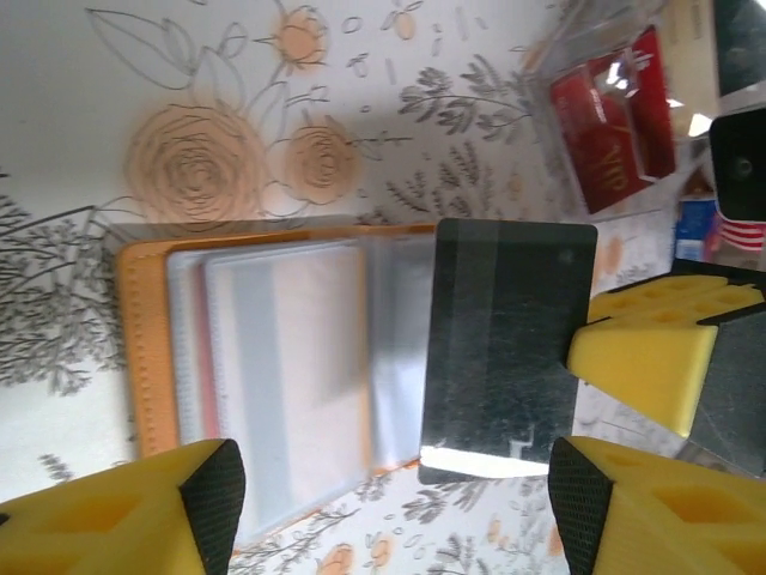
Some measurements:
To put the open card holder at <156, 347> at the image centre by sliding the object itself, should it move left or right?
right
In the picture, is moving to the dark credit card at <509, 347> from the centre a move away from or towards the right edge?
towards
